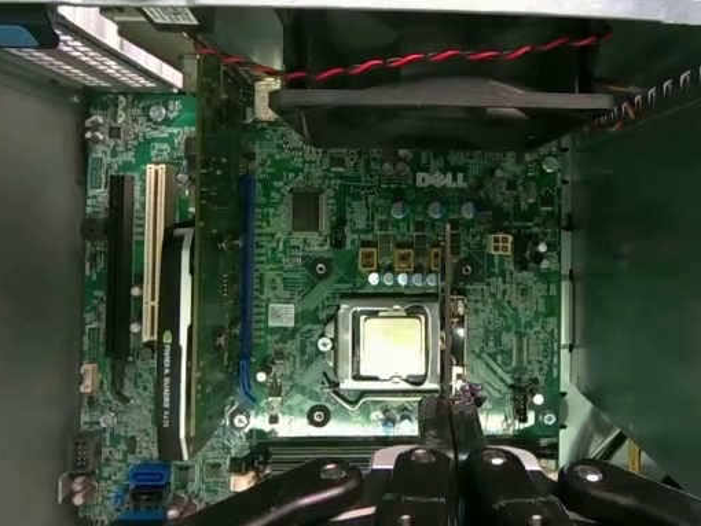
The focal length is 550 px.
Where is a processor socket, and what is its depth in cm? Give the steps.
Location: (385, 334)
Endpoints: (386, 295), (386, 390)
Apparent size = 390 - 295 = 95 px
True size ~ 4.8 cm
Distance from the camera = focal length * true size / apparent size = 550 * 4.8 / 95 = 27.8 cm
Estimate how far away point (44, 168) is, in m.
0.248
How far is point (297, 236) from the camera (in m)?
0.282
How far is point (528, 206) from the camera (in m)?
0.288
